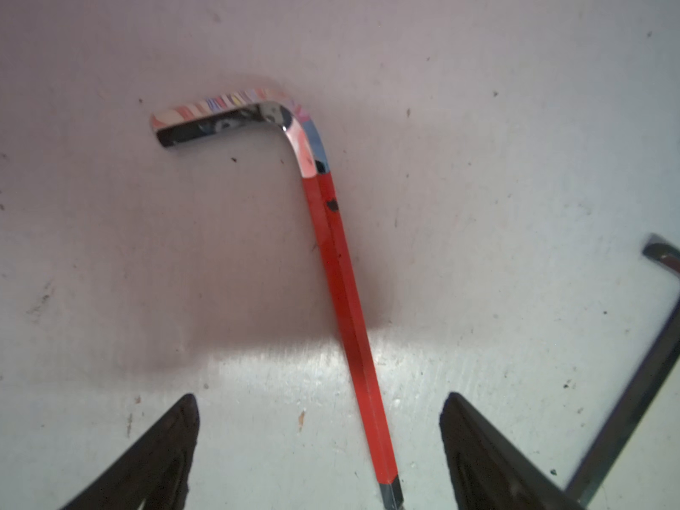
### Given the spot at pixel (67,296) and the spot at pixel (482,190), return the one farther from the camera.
The spot at pixel (482,190) is further away.

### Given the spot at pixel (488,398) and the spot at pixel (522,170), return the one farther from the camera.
The spot at pixel (488,398) is further away.

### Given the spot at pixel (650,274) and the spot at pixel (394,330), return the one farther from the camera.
The spot at pixel (650,274) is further away.

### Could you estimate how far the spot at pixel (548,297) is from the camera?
The spot at pixel (548,297) sits about 13.9 centimetres away.

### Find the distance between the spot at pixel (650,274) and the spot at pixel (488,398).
About 9.6 centimetres apart.

